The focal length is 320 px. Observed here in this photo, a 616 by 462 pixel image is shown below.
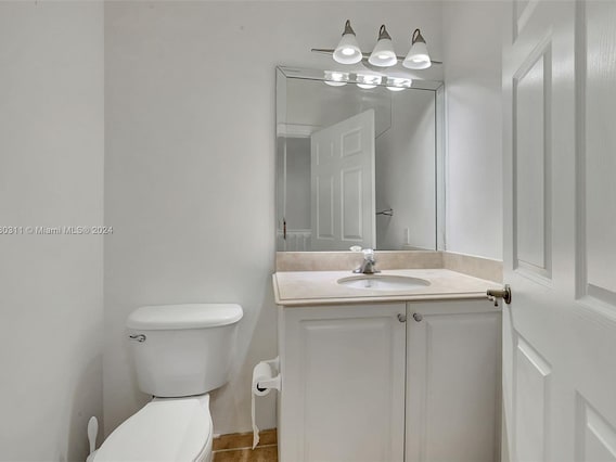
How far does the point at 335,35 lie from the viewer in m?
1.74

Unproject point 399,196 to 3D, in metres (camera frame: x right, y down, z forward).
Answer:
(0.51, -0.19, 1.77)

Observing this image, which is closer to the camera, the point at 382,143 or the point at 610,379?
the point at 610,379

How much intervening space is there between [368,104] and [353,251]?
809mm

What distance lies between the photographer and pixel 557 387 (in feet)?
1.87

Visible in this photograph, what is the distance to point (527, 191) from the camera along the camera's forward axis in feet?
2.30

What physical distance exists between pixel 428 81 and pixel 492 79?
493mm

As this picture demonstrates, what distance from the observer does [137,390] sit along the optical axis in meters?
1.62

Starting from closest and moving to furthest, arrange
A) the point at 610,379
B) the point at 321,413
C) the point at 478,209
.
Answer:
the point at 610,379 → the point at 321,413 → the point at 478,209

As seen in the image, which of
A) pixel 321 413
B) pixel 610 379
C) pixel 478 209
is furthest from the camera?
pixel 478 209

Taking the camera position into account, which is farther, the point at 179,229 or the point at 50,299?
the point at 179,229

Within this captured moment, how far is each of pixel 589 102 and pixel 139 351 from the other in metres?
1.62

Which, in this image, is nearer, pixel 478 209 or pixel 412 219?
pixel 478 209

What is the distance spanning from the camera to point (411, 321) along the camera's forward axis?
112cm

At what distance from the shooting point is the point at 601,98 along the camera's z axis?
0.45m

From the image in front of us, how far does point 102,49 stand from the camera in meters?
1.56

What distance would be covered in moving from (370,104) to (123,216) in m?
1.39

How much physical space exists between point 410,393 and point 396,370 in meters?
0.10

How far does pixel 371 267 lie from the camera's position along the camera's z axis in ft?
5.23

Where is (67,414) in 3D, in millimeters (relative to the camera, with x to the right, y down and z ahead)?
(-909, 698, 1265)

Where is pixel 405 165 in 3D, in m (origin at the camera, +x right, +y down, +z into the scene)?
(0.55, -0.37, 1.79)

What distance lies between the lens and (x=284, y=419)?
1.09 meters

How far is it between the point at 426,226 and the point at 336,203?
0.53 metres
